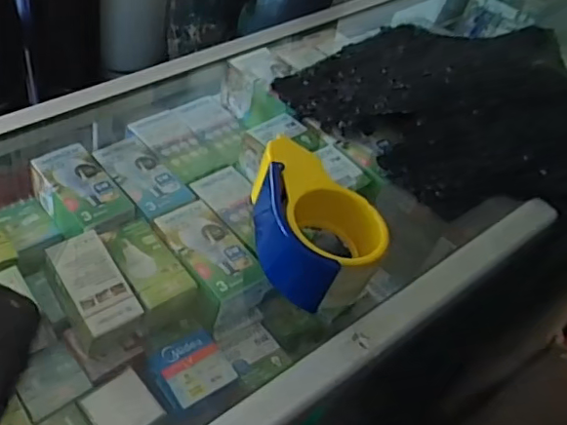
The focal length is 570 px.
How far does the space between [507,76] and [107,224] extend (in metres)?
0.506

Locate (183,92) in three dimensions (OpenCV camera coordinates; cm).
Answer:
(-12.6, -15.0, 70.5)

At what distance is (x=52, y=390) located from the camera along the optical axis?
0.488 metres

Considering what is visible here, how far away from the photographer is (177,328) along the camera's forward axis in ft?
1.867

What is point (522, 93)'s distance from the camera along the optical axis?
70.5 centimetres

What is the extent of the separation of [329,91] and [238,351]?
0.316 metres

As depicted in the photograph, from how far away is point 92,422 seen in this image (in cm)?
47.9

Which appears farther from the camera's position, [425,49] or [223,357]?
[425,49]

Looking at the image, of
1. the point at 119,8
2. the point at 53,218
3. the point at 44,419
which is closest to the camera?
the point at 44,419

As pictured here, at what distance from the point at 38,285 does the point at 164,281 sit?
0.138 m

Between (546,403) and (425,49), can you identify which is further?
(425,49)

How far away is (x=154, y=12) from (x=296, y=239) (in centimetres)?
140.4

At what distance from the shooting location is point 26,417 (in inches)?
18.33

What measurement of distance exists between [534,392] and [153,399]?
0.356 m

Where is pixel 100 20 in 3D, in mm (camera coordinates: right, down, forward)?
(-475, -497, 1427)

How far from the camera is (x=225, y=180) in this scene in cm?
64.8

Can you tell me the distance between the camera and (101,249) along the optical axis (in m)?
0.533

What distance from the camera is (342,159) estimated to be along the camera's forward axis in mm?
621

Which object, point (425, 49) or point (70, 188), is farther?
point (425, 49)

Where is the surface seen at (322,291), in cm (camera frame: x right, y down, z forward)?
(2.6, 6.0, 43.8)

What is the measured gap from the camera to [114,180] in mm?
606

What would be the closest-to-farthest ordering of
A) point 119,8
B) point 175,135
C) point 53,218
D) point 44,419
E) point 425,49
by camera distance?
point 44,419 < point 53,218 < point 175,135 < point 425,49 < point 119,8

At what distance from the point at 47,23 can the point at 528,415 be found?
4.409 ft
